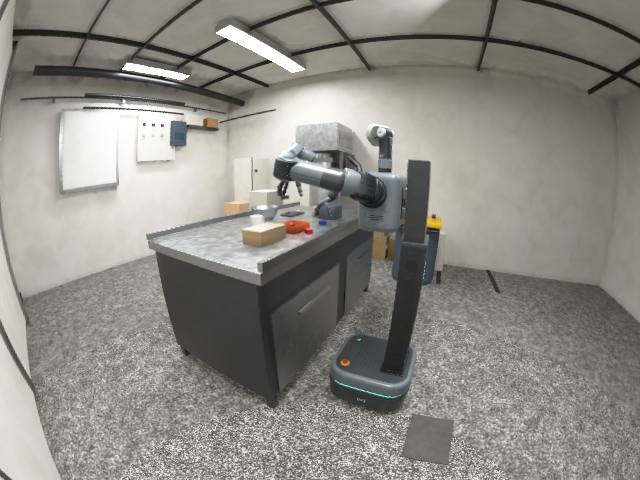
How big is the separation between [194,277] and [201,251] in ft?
0.485

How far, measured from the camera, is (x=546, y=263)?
8.823ft

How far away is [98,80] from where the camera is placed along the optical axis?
211.3 centimetres

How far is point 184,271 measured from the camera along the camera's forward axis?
1185 millimetres

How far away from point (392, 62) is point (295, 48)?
1457 mm

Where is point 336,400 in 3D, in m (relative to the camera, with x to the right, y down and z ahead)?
(0.096, 0.934, 1.247)

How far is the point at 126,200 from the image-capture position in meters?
3.105

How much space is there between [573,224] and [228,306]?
14.567ft

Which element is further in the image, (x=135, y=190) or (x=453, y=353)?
(x=135, y=190)

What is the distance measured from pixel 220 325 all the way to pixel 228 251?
0.381 m

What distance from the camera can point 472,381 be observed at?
1263 millimetres

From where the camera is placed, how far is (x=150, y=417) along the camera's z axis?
0.927 m

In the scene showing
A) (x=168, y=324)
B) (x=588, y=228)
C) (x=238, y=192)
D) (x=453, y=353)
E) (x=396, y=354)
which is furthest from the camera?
(x=238, y=192)

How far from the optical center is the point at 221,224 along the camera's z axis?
69.83 inches

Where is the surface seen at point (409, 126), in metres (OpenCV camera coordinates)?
(1.319, -1.673, 3.266)

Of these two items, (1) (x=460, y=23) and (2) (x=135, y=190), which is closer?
(1) (x=460, y=23)

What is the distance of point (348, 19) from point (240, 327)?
3.043m

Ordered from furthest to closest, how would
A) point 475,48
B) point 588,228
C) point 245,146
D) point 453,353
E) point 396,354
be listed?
1. point 245,146
2. point 588,228
3. point 475,48
4. point 453,353
5. point 396,354

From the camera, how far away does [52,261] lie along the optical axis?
2.026 m

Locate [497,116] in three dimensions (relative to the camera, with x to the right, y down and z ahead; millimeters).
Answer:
(2525, -1757, 2624)

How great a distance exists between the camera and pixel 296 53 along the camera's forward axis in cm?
280.5

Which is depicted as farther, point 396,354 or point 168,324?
point 168,324

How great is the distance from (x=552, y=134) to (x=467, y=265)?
2.455 metres
